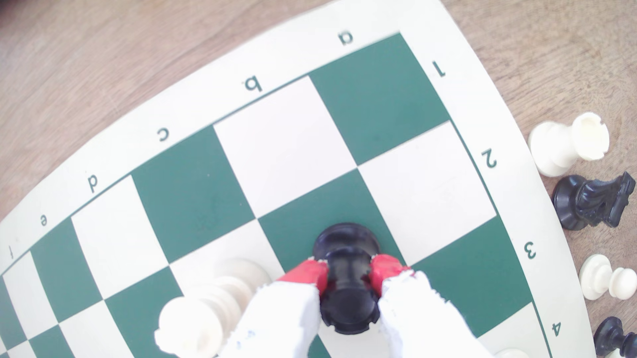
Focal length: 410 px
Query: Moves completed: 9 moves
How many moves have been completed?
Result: 9 moves
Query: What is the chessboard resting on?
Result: A wooden surface
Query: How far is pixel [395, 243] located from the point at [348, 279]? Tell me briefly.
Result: I get 1.3 in.
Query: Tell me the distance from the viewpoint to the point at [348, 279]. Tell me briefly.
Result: 4.2 in.
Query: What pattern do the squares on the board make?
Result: A green and white checkered pattern
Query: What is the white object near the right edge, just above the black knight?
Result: A white rook
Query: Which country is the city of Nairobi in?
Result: Kenya
